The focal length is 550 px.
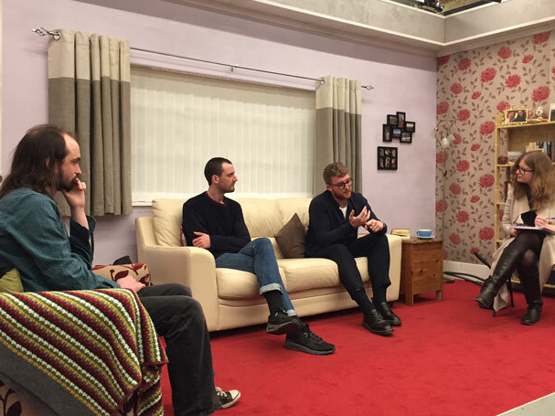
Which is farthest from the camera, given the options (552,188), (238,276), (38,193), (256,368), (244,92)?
(244,92)

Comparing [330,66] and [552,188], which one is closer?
[552,188]

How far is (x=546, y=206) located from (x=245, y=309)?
91.1 inches

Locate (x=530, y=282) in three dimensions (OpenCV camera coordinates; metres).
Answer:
(1.73, 0.51, 3.83)

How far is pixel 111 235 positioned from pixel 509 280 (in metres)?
2.88

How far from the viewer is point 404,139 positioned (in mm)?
5809

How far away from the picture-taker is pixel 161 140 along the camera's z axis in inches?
169

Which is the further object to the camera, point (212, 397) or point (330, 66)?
point (330, 66)

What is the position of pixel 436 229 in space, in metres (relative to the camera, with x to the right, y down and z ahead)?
(1.76, 0.24, 6.15)

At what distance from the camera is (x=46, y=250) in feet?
5.32

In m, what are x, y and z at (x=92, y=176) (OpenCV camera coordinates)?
(-1.26, -0.21, 3.75)

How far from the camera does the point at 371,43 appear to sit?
5.51 m

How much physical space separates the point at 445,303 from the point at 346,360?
1.81 meters

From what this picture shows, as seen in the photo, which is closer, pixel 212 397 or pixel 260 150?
pixel 212 397

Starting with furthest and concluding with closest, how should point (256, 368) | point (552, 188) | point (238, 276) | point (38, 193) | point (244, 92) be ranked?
point (244, 92)
point (552, 188)
point (238, 276)
point (256, 368)
point (38, 193)

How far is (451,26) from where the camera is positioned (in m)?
5.76

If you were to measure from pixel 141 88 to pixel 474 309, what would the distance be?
9.86ft

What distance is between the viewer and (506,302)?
3.98 m

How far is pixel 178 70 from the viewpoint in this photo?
4.27 metres

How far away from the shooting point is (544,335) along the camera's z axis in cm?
346

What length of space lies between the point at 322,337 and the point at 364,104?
284 cm

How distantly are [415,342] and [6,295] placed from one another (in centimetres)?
240

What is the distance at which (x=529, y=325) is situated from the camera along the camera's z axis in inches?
146
